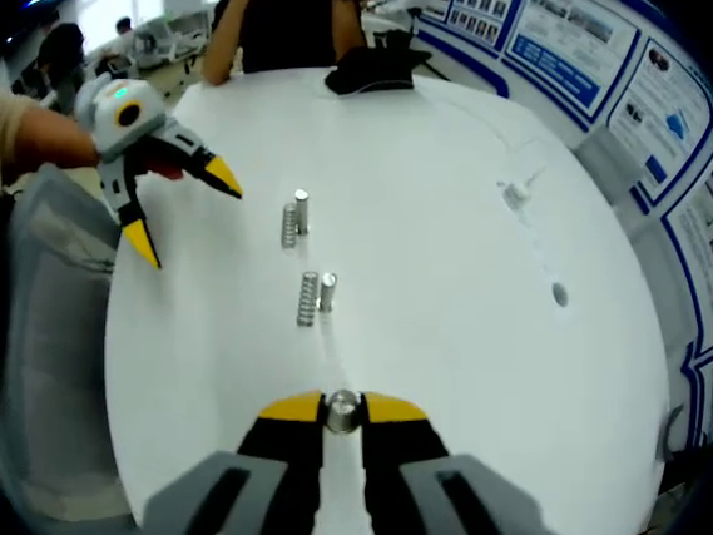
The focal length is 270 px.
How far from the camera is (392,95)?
0.502 metres

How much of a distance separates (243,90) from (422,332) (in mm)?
578

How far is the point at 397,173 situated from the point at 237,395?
33.7cm

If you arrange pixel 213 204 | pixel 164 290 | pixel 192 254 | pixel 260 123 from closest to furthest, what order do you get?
pixel 164 290
pixel 192 254
pixel 213 204
pixel 260 123

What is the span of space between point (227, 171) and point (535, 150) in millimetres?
707

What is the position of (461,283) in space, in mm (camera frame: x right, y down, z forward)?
(120, 18, 285)

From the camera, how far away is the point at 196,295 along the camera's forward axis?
0.750ft

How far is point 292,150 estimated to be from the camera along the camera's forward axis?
0.350m

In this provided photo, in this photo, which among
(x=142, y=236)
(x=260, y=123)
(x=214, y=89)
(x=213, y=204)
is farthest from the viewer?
(x=214, y=89)

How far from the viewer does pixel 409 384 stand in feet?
0.732

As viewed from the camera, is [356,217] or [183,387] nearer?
[183,387]

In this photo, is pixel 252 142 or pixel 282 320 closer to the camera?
pixel 282 320

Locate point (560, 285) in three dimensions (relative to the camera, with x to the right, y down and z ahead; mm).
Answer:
(316, 26, 317)

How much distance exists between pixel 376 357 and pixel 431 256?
0.438 ft

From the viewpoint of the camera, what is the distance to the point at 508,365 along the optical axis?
0.245 m

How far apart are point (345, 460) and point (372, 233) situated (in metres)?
0.235

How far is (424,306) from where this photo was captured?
264mm

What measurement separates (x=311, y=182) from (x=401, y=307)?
19.2 centimetres

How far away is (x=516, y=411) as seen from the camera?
22.0cm

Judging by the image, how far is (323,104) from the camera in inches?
17.12

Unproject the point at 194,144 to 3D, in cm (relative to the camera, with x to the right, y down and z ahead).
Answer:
(-15.6, -12.1, 20.2)

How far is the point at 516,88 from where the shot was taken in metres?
1.700

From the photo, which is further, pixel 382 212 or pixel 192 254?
pixel 382 212
